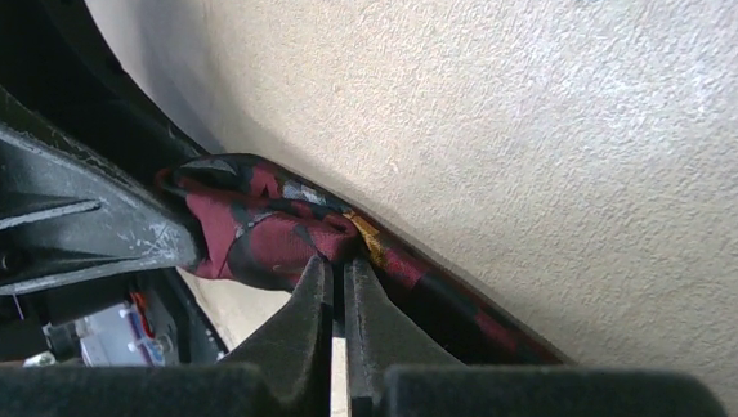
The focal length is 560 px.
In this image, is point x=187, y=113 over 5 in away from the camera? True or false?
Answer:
True
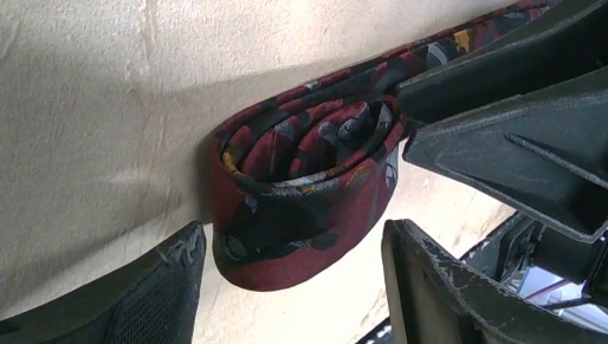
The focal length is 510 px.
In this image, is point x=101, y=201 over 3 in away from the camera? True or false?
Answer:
True
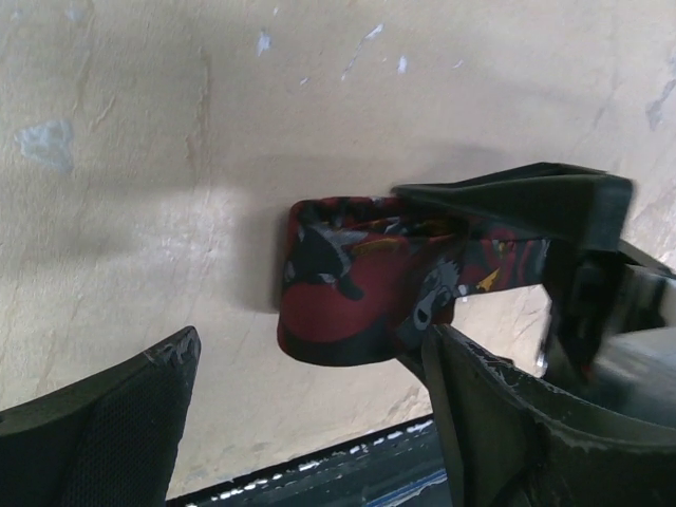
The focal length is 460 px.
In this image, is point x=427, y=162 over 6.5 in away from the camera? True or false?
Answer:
True
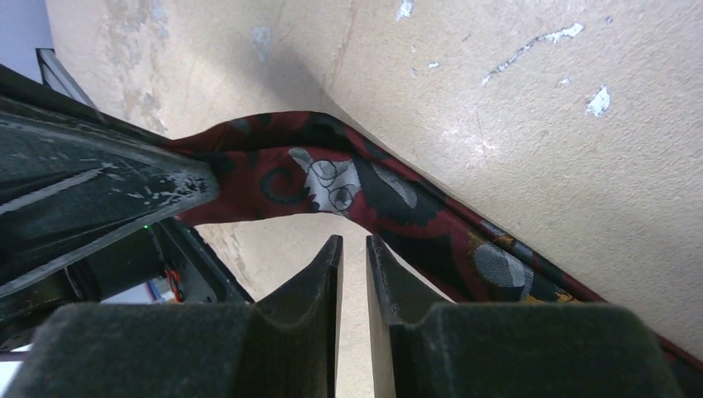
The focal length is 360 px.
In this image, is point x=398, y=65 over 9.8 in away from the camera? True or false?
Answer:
False
